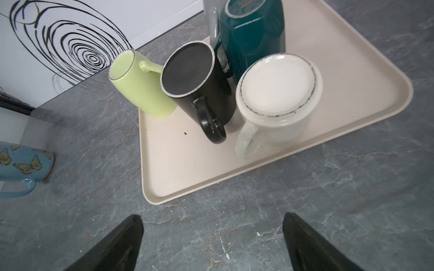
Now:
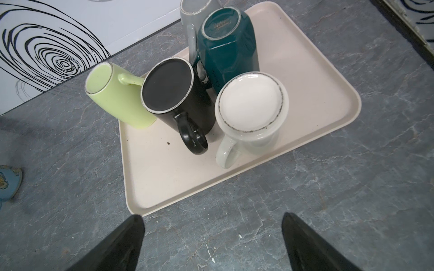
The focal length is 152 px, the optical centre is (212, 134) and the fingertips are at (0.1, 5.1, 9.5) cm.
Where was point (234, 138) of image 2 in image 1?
[256, 124]
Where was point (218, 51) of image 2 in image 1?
[242, 30]
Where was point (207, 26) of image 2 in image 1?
[232, 3]
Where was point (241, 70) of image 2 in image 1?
[267, 52]
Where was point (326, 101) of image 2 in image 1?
[365, 89]
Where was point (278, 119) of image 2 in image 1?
[309, 103]
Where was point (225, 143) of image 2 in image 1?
[246, 130]
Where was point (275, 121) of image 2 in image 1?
[306, 105]
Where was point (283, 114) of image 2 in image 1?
[315, 96]
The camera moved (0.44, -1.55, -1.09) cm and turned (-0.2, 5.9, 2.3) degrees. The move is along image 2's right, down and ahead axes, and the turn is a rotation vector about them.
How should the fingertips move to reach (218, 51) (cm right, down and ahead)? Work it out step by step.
Same point in image 1: (242, 30)
Lens distortion: small
Corrected for the turn = (242, 30) rotated by (0.2, -5.9, -2.3) degrees = (222, 30)
Parallax in y = 30 - 51 = -21 px
Pixels from centre = 30 - 134 = -104 px
Depth = (focal length * move down - pixels from centre * move ahead) / parallax = (152 * (-1.55) - (-104) * (-1.09)) / (-21) = (-235.6 - 113.36) / (-21) = -348.96 / (-21) = 16.6 cm
Right of the camera: about 0.6 cm
Down from the camera: about -8.5 cm
From the fingertips = (right, down, depth) - fingertips = (0.6, -8.5, 16.6) - (0.1, 5.1, 9.5) = (0.5, -13.6, 7.1) cm
If I closed now, would that point be between the fingertips? no
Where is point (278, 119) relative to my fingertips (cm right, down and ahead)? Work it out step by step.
Same point in image 1: (309, 103)
Lens distortion: small
Corrected for the turn = (309, 103) rotated by (0.2, -5.9, -2.3) degrees = (287, 101)
Parallax in y = 101 - 119 = -18 px
Pixels from centre = 101 - 134 = -33 px
Depth = (focal length * move down - pixels from centre * move ahead) / parallax = (152 * (-1.55) - (-33) * (-1.09)) / (-18) = (-235.6 - 35.97) / (-18) = -271.57 / (-18) = 15.1 cm
Right of the camera = (x - centre x) * depth / focal length = (278 - 212) * 15.1 / 152 = 6.6 cm
Down from the camera = (y - centre y) * depth / focal length = (119 - 134) * 15.1 / 152 = -1.5 cm
From the fingertips = (right, down, depth) - fingertips = (6.6, -1.5, 15.1) - (0.1, 5.1, 9.5) = (6.5, -6.6, 5.6) cm
If I closed now, would that point be between the fingertips? no
